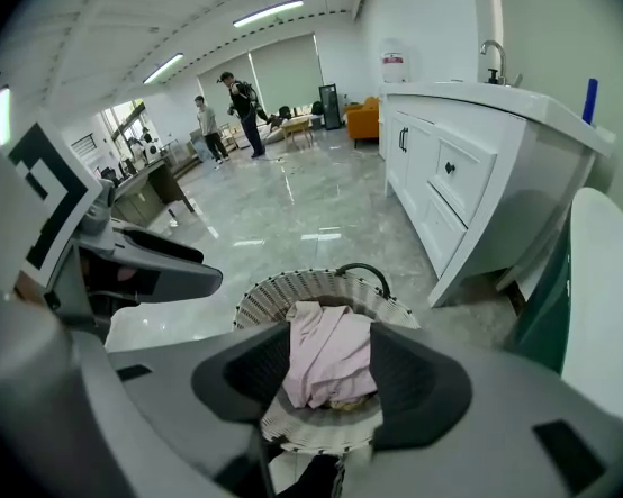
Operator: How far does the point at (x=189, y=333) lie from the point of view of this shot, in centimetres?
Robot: 82.8
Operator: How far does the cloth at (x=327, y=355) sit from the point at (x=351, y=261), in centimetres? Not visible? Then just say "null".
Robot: 57.8
